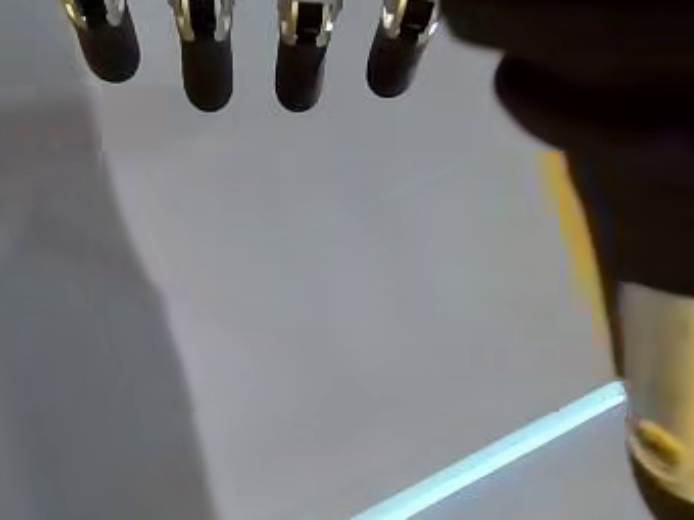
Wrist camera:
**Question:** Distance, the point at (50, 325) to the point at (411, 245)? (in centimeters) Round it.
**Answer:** 48 cm

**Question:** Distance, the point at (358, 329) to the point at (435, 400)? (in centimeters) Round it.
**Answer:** 14 cm

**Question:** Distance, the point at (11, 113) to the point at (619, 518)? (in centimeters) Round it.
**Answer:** 96 cm

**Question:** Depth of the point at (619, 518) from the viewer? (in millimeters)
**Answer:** 956 mm

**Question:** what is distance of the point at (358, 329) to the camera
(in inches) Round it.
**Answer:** 33 in

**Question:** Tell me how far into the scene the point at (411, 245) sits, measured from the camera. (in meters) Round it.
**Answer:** 0.88 m

